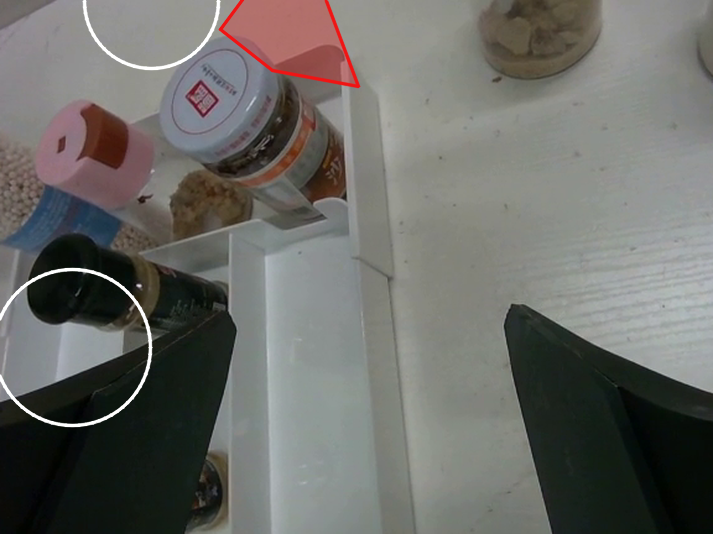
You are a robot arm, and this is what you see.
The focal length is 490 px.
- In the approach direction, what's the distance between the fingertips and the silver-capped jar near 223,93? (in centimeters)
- 11.6 cm
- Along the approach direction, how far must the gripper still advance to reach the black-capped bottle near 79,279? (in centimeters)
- 4.3 cm
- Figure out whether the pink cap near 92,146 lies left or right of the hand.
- left
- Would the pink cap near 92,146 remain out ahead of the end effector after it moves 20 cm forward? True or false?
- false
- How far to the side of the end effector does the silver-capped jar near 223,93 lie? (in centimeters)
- left: 6.7 cm
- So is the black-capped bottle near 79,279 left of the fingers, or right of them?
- left
